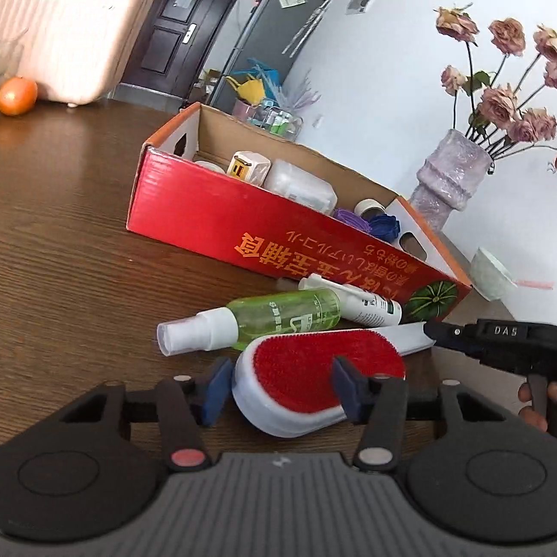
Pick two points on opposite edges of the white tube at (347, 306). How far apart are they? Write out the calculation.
Real span ≈ 2.7 cm
Endpoints: (343, 318), (355, 287)
Span in the image = √((355 - 343)² + (318 - 287)²) = 33 px
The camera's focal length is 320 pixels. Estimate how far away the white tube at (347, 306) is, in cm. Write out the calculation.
Depth = focal length × real span / span in the image = 320 × 2.7 / 33 = 26.2 cm
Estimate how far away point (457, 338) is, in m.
0.251
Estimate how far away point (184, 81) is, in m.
3.727
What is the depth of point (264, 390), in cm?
14.0
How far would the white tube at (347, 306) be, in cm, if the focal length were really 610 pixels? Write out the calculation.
Depth = focal length × real span / span in the image = 610 × 2.7 / 33 = 49.9 cm
